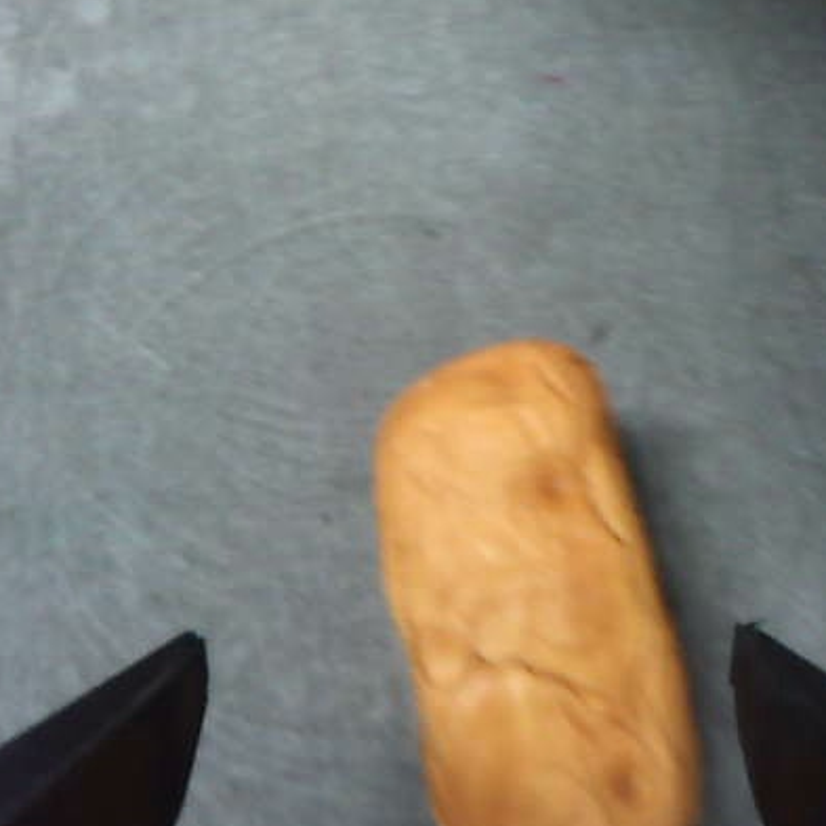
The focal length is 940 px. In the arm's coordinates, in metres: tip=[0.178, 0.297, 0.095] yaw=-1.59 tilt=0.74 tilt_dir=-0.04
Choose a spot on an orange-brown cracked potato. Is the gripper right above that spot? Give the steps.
Orange-brown cracked potato: at (562, 751)
Where the gripper would land: (470, 685)
Error right in the image ~ 0.014 m
Error up in the image ~ -0.010 m
Image right, in the arm's axes = (cos(yaw), sin(yaw)) = (cos(-1.59), sin(-1.59)) = (-0.019, -1.000)
Image up, in the arm's axes = (-sin(yaw), cos(yaw)) = (1.000, -0.019)
Move = error right * image right + error up * image up = 0.014 * (-0.019, -1.000) + (-0.010) * (1.000, -0.019) = (-0.010, -0.014) m
Goal = tip + move = (0.178, 0.297) + (-0.010, -0.014) = (0.168, 0.283) m
Length of the move = sqrt((-0.010)**2 + (-0.014)**2) = 0.017 m
Lined up (within 0.02 m)? 0.017 < 0.02, so yes
